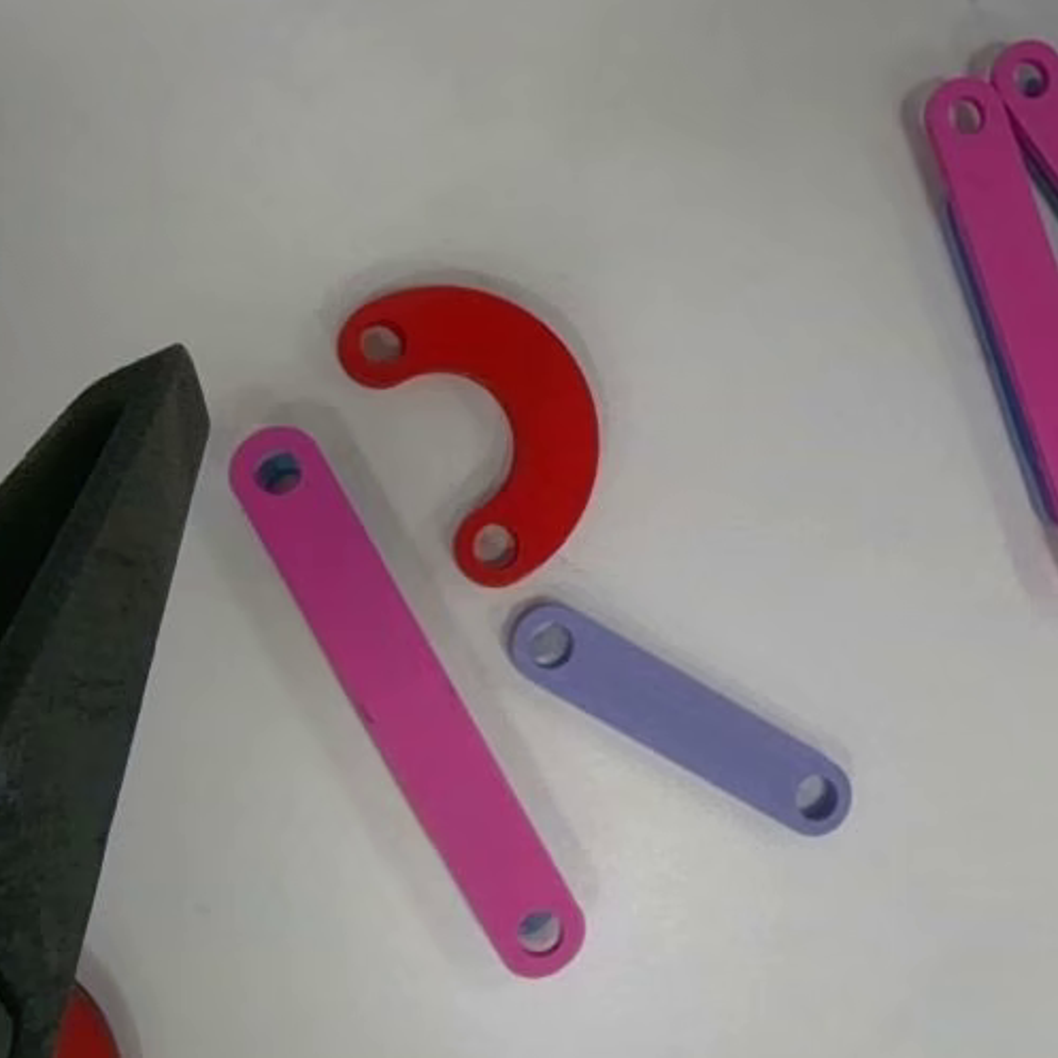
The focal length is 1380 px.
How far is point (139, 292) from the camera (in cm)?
29.3
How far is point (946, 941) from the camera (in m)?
0.323
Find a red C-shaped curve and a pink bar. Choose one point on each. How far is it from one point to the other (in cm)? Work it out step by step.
Red C-shaped curve: pixel (422, 333), depth ≈ 30.0 cm
Pink bar: pixel (279, 475), depth ≈ 29.3 cm
Difference in the image plane ≈ 4.3 cm
Depth difference = 30.0 - 29.3 = 0.7 cm
Distance = sqrt(difference in the image plane^2 + depth difference^2) = sqrt(4.3^2 + 0.7^2) = 4.4 cm
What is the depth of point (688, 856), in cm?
31.1
